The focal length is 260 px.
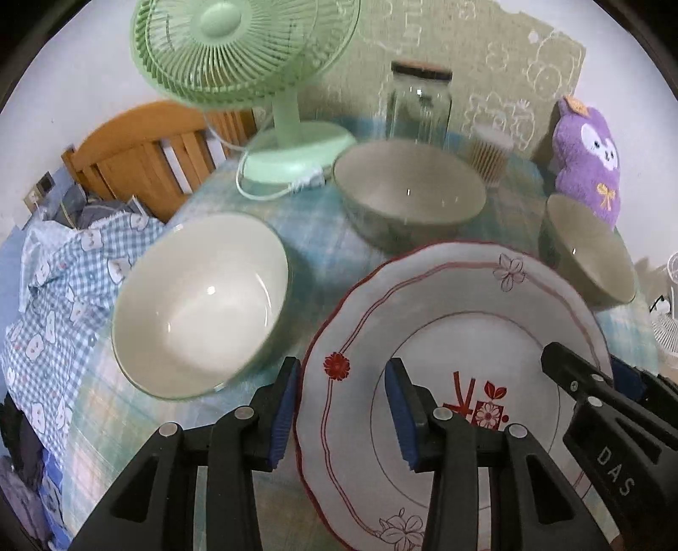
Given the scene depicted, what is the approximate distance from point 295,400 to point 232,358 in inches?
3.56

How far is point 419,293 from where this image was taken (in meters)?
0.129

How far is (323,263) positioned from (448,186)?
0.132 metres

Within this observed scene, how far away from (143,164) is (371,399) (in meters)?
0.798

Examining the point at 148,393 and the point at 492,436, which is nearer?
the point at 492,436

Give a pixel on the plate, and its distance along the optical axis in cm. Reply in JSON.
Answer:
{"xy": [445, 322], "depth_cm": 13.2}

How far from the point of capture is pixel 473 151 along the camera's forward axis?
26.0 centimetres

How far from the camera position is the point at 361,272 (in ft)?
0.710

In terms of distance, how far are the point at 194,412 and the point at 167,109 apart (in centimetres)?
58.2

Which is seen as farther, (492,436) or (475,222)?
(475,222)

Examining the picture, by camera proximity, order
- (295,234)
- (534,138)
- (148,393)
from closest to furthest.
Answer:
1. (148,393)
2. (295,234)
3. (534,138)

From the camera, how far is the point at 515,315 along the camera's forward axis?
0.126 metres

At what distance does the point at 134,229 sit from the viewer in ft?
1.831

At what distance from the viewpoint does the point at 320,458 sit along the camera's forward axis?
0.094 m

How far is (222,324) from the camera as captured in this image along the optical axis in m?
0.176

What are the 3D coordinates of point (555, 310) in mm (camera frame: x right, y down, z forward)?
(121, 8, 110)

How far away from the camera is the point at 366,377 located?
4.65 inches

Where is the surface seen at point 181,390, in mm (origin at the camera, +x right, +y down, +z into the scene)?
(-81, 48, 108)

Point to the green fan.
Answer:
(237,47)
